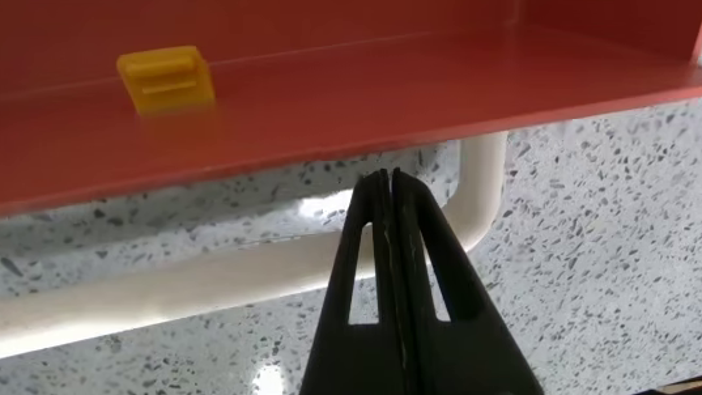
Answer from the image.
> Tell me how far into the scene the white rectangular loop handle at (481, 182) sits, measured from the camera. Report lengths in centimetres. Answer in JSON.
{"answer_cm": 13.4}
> quick q: point (520, 304) under 23 cm from the cam? Answer in JSON.
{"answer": true}
> distance camera point (615, 58)
Report lengths in centimetres. Answer in JSON.
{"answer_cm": 9.5}
> What's the distance from my viewpoint to point (128, 332)? Report lengths in centimetres. Answer in JSON.
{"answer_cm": 14.8}
> Distance from the white rectangular loop handle at (481, 182) to point (249, 245)? Report lengths in centimetres. Answer in JSON.
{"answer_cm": 7.8}
